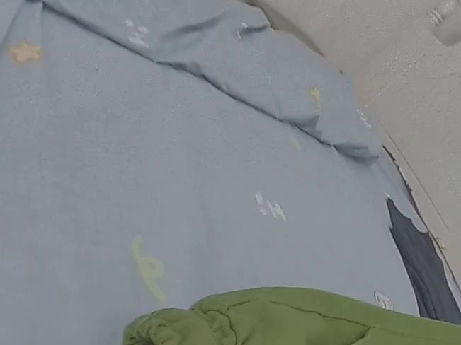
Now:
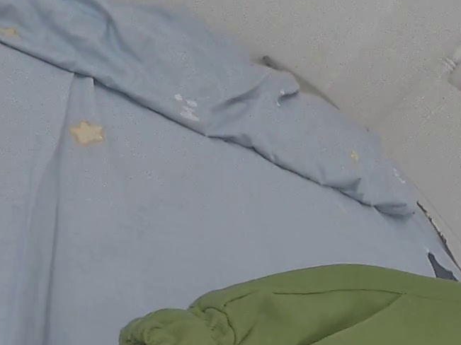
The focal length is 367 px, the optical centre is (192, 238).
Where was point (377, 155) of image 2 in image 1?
[343, 96]
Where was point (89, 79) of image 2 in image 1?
[38, 4]
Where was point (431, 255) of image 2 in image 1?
[390, 201]
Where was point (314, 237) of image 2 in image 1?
[253, 164]
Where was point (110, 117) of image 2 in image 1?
[54, 39]
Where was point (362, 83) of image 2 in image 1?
[348, 28]
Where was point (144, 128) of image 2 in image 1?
[87, 50]
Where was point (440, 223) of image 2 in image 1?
[406, 170]
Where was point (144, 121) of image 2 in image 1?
[89, 44]
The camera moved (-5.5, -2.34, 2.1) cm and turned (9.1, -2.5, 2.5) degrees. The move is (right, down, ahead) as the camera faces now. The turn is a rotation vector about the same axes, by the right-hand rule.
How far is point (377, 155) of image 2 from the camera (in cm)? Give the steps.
Same point in image 1: (343, 96)
Lens distortion: too large to triangulate
Estimated depth ≈ 75.0 cm
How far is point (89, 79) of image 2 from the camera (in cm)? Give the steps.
Same point in image 1: (38, 4)
Lens distortion: too large to triangulate
Estimated depth ≈ 38.9 cm
